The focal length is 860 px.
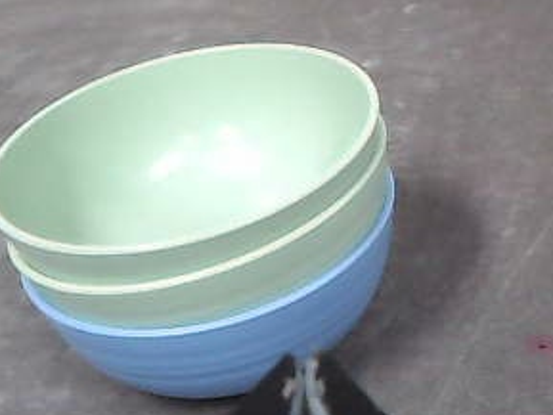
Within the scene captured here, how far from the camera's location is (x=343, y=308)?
0.920 feet

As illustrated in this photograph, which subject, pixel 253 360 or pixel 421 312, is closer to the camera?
pixel 253 360

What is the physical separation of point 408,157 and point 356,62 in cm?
12.5

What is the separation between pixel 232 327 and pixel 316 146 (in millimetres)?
107

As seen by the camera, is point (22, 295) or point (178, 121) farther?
point (22, 295)

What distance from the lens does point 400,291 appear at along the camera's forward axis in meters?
0.340

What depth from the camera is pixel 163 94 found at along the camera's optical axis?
1.164 feet

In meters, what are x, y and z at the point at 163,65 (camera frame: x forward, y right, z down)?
(0.349, -0.045, -0.057)

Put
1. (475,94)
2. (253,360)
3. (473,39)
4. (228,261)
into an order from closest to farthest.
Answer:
(228,261)
(253,360)
(475,94)
(473,39)

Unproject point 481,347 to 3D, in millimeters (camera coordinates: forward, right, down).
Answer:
(305, 73, 50)

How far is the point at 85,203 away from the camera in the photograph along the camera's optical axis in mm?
344

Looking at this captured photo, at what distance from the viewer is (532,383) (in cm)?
28.6

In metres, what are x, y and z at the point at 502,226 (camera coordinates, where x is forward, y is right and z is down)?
(0.360, 0.095, 0.008)

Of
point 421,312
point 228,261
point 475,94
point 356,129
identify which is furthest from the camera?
point 475,94

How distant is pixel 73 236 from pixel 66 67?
1.016 ft

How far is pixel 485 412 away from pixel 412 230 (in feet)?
0.352

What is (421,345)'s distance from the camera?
1.025ft

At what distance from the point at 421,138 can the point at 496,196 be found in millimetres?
66

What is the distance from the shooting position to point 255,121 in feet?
1.182

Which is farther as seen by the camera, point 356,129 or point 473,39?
point 473,39

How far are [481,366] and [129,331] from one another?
122 mm

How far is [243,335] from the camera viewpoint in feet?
0.868

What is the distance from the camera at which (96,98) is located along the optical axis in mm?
343
